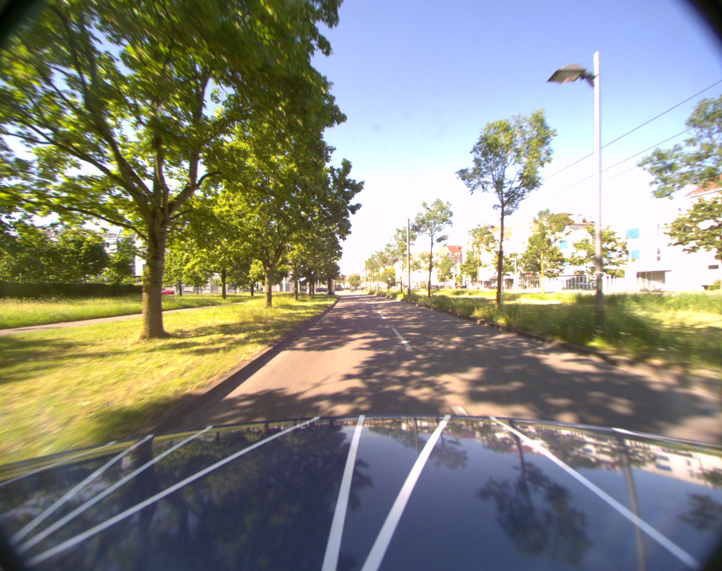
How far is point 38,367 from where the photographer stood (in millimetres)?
5392

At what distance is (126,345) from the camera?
701 centimetres

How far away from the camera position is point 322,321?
40.9ft

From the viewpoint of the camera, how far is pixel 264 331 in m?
8.84

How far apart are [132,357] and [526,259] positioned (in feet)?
166

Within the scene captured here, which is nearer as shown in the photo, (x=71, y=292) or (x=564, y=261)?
(x=71, y=292)

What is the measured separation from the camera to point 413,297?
866 inches

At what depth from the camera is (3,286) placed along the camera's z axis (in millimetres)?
22175

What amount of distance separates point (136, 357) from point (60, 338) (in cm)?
467

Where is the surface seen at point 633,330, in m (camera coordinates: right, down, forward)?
(5.27, 0.82, 4.93)

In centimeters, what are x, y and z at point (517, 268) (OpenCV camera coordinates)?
(3672, -467, 5994)

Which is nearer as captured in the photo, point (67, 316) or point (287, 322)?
point (287, 322)

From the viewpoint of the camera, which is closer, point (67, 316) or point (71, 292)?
point (67, 316)

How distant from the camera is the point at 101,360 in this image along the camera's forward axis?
229 inches

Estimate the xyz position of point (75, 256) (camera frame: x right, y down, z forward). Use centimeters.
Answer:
(-3893, -433, 3441)

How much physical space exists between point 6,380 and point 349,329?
7908 mm

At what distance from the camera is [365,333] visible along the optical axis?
9051 millimetres

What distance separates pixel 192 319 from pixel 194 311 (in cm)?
440

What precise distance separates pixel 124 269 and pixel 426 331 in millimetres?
54593

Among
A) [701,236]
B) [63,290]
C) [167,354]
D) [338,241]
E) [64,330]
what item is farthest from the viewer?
[63,290]

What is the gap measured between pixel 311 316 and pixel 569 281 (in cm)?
5469

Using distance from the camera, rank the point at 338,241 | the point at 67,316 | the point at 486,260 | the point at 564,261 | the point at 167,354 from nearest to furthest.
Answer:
the point at 167,354 < the point at 67,316 < the point at 338,241 < the point at 564,261 < the point at 486,260

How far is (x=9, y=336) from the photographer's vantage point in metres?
8.84
